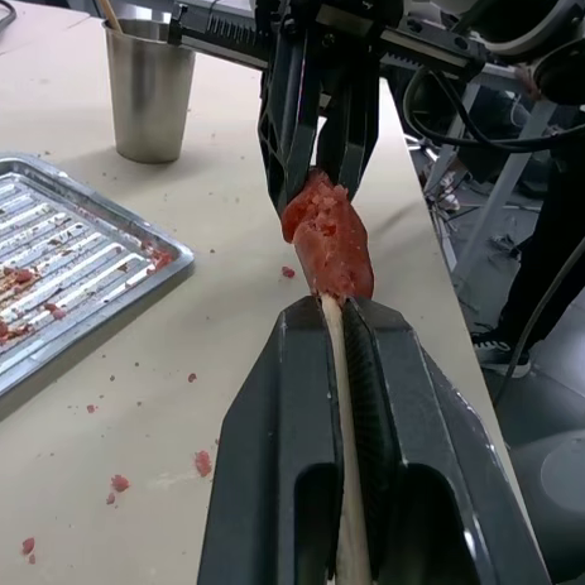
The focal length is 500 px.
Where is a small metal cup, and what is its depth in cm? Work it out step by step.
Position in the image: (148, 91)
Edges: (149, 22), (149, 163)
Apparent size = 163 - 22 = 141 px
Actual size ≈ 10.0 cm
Distance from the camera = focal length * actual size / apparent size = 500 * 10.0 / 141 = 35.5 cm
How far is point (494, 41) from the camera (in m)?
0.28
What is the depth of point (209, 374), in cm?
20.2
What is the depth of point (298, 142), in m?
0.16
